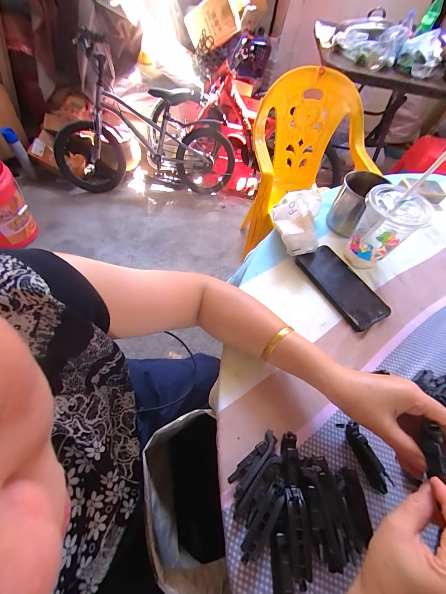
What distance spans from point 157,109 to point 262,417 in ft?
5.557

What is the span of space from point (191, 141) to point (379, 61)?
1.030m

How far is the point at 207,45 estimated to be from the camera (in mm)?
1260

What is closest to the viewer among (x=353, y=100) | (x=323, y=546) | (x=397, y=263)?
(x=323, y=546)

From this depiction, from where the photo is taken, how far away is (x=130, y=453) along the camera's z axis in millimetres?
380

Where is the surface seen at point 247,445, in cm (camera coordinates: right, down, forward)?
(2.9, 17.8, 29.9)

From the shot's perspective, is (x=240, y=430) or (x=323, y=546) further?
(x=240, y=430)

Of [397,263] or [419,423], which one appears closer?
[419,423]

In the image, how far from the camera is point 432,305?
1.385 feet

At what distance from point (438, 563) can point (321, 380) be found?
0.144 m

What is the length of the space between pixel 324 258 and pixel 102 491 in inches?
18.38

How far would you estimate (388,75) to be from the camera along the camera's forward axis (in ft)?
3.945

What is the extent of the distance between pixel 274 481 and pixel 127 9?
1.732 m

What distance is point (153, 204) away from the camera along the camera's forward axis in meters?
1.539

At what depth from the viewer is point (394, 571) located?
19.1 cm

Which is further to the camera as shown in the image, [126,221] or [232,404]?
[126,221]

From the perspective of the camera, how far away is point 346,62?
1.270 metres

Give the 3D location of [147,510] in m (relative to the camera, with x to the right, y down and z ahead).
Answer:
(-0.123, 0.351, 0.411)

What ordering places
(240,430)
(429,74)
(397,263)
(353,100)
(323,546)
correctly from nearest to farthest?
(323,546)
(240,430)
(397,263)
(353,100)
(429,74)

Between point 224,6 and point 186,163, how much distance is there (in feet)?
2.168

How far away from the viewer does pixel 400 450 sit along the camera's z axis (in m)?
0.238

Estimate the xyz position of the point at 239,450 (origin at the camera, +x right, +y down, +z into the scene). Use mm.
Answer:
(19, 182, 296)

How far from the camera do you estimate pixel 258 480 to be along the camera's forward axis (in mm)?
269
